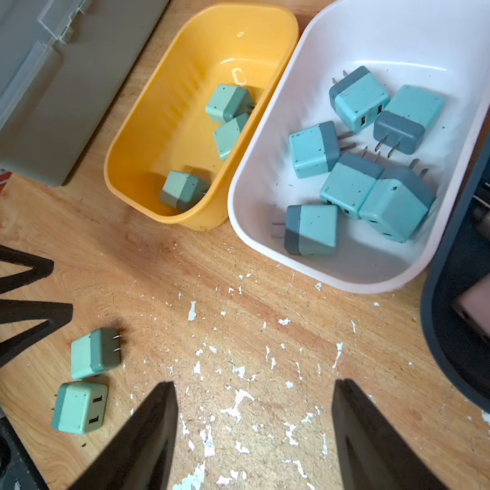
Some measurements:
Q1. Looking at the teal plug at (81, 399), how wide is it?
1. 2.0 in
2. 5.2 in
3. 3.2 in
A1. 1.

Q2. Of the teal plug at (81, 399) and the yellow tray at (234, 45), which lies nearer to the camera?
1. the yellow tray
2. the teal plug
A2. 2.

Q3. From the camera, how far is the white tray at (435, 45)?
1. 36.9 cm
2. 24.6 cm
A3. 2.

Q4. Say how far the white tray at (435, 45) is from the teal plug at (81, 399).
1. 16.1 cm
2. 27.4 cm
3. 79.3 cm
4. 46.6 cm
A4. 4.

